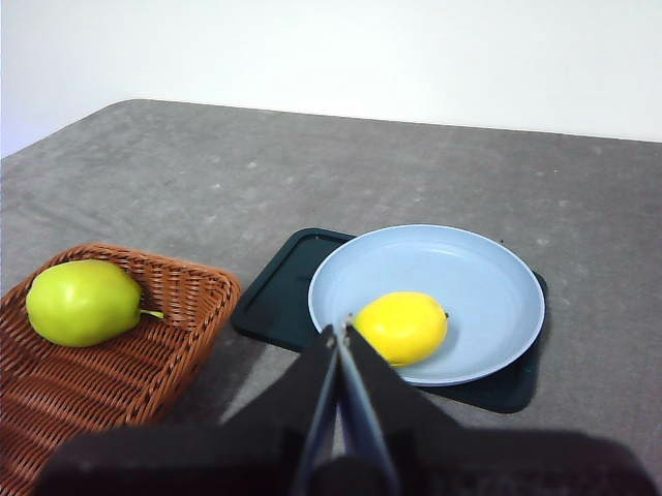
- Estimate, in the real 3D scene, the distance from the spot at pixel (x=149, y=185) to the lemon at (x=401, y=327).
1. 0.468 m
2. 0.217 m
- 1
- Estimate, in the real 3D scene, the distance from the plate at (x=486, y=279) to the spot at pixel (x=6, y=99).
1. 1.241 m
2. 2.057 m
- 1
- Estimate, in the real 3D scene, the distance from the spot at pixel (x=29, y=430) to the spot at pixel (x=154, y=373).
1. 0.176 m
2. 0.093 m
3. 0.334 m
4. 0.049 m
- 2
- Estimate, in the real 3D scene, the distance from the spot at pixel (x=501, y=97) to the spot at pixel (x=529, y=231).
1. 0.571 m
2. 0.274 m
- 2
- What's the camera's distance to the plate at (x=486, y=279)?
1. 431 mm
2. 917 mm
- 1
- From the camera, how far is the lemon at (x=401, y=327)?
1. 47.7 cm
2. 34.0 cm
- 2
